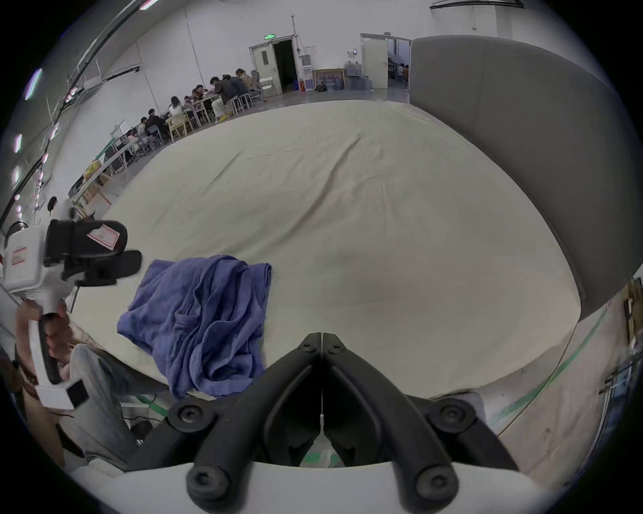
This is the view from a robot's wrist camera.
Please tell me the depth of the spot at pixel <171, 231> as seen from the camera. 0.371 metres
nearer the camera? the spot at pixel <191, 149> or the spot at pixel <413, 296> The spot at pixel <413, 296>
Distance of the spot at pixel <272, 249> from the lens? 0.302 metres
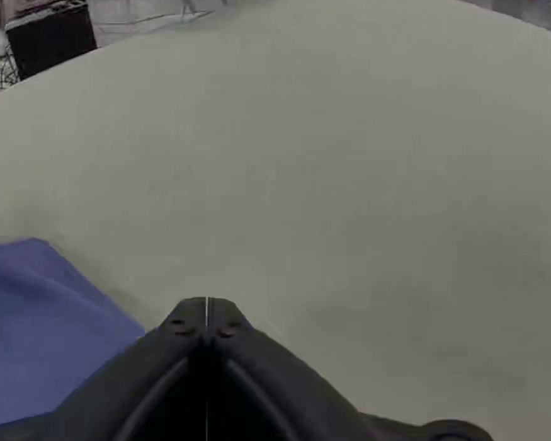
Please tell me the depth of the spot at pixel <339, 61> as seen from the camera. 0.520 metres
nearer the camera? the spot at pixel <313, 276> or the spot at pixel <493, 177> The spot at pixel <313, 276>
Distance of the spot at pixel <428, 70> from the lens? 0.505 metres
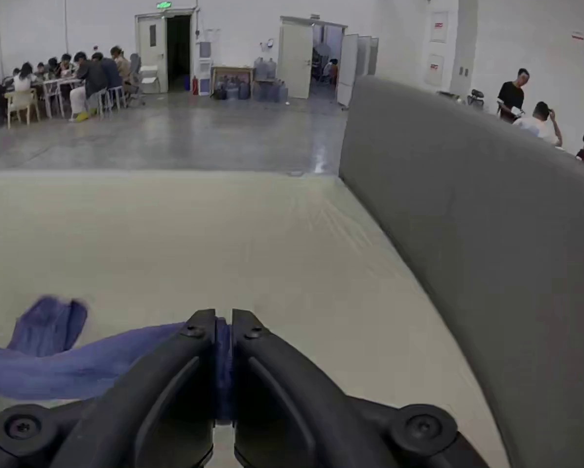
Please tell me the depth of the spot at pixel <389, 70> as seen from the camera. 6.760 metres
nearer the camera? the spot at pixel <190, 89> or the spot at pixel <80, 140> The spot at pixel <80, 140>
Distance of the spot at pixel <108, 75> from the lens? 3.517 metres
